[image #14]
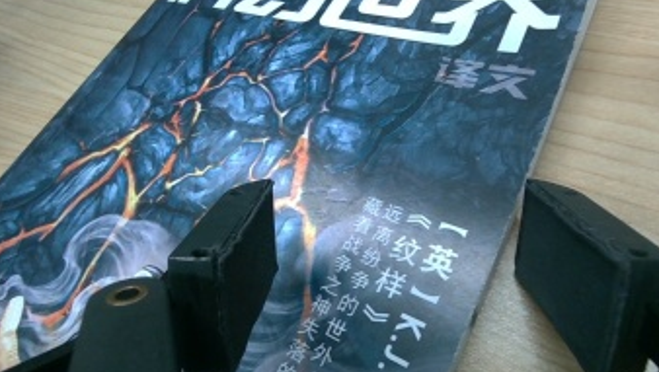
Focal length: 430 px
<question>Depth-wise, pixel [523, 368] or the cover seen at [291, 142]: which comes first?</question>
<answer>Pixel [523, 368]</answer>
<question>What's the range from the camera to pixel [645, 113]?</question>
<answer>11.1 cm</answer>
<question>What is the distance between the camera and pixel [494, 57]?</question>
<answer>12.4 cm</answer>
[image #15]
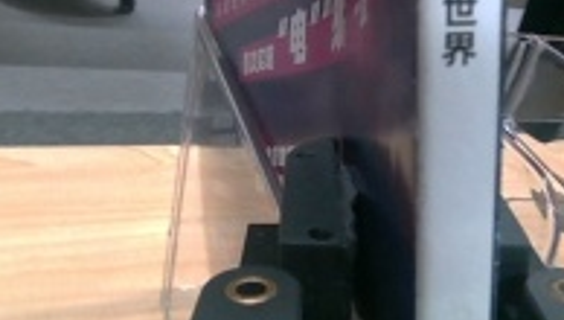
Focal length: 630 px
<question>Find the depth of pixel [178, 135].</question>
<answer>145.4 cm</answer>
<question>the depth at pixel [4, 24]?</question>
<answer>168.3 cm</answer>
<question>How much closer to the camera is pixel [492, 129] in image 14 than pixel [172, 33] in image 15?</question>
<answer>172.8 cm</answer>
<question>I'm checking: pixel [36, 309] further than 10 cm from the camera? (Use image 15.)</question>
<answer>Yes</answer>
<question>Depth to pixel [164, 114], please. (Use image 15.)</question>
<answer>150.2 cm</answer>
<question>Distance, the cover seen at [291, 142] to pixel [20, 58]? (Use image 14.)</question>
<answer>19.3 cm</answer>
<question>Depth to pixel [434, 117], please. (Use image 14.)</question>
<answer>12.2 cm</answer>
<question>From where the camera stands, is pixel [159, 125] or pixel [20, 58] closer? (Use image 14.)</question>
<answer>Pixel [159, 125]</answer>
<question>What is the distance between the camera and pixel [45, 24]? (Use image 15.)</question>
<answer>172.9 cm</answer>
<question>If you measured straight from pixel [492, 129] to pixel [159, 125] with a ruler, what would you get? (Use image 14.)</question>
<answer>11.7 cm</answer>
